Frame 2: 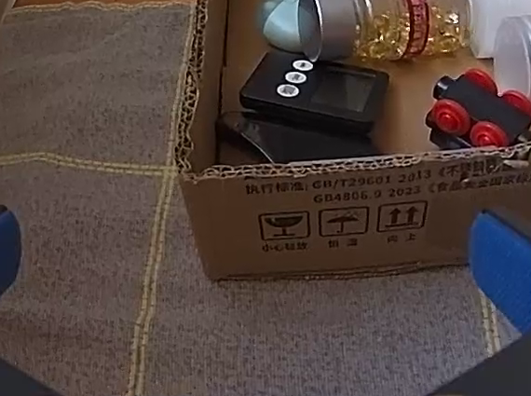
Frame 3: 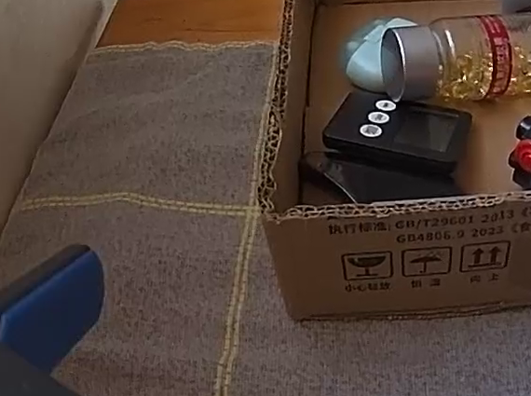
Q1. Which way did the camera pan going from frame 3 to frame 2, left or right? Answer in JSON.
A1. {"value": "right"}

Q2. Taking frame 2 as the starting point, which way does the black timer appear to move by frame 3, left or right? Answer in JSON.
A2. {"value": "right"}

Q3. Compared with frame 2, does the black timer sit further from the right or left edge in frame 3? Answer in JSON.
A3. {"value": "left"}

